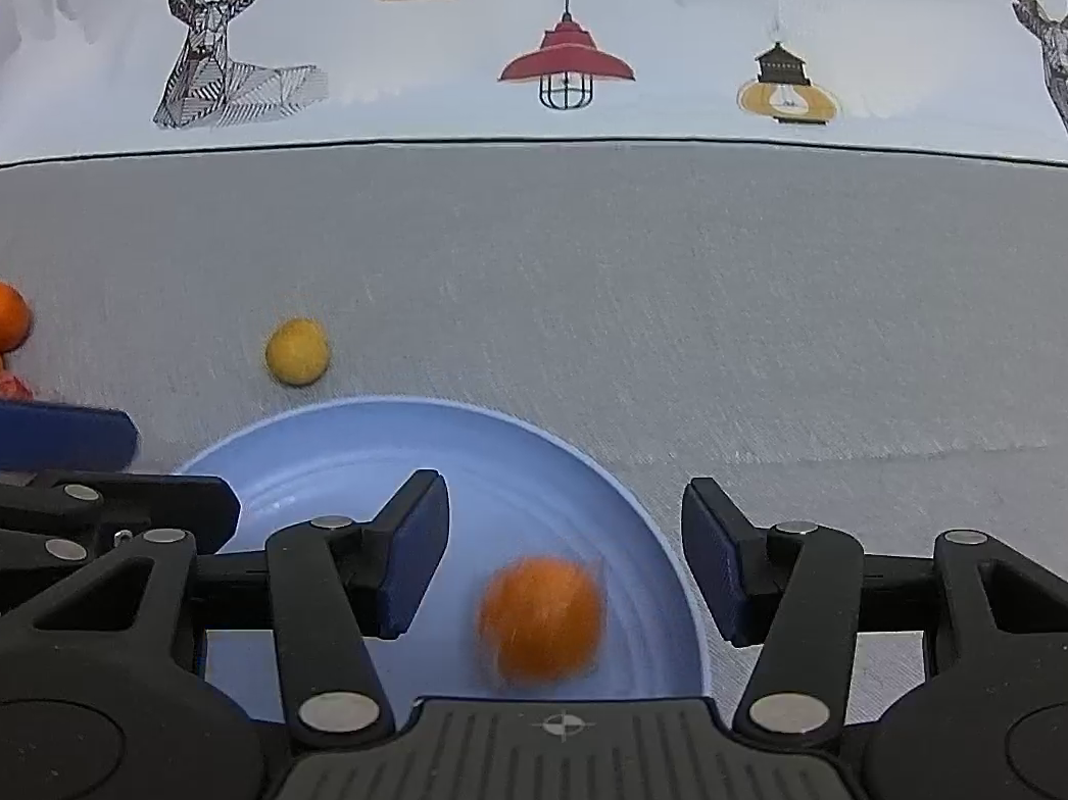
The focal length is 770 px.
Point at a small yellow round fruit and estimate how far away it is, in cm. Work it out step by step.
Pixel: (297, 349)
Edges: (298, 318), (298, 385)
Span in pixels = 385 - 318 = 67 px
True span ≈ 2.8 cm
Distance = focal length * true span / span in pixels = 770 * 2.8 / 67 = 32.2 cm
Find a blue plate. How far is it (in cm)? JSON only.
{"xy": [524, 492], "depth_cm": 25.7}
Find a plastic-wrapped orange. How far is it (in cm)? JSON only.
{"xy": [541, 611], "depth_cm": 20.4}
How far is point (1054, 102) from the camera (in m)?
0.45
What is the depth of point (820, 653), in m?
0.07
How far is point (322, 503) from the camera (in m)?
0.26
